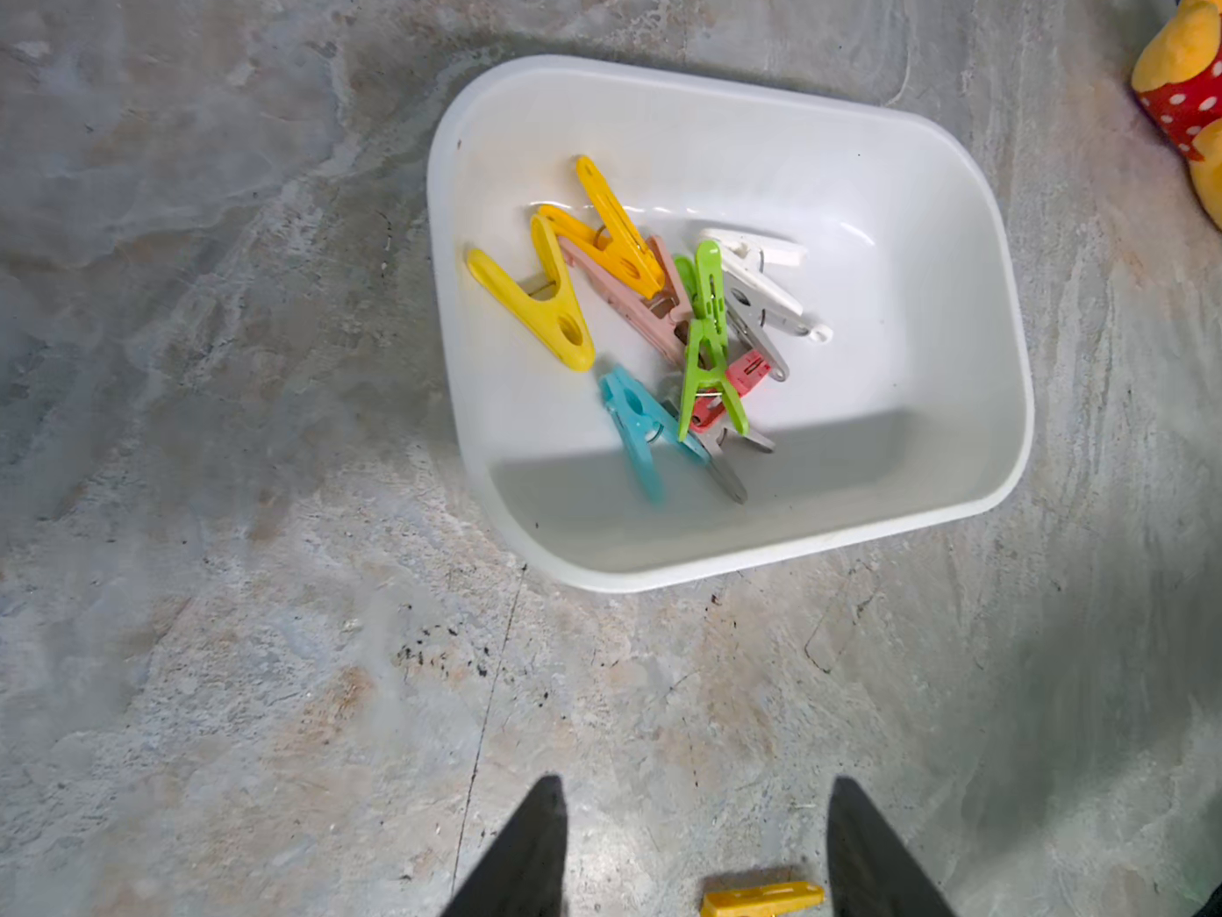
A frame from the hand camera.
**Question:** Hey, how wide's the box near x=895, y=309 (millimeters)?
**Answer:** Something like 167 millimeters.

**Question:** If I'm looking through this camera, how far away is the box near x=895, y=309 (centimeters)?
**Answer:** Roughly 32.7 centimeters from the viewpoint.

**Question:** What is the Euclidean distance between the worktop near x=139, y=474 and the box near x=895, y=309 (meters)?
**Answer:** They're about 0.331 meters apart.

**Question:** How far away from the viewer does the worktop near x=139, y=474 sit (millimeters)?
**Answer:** About 189 millimeters.

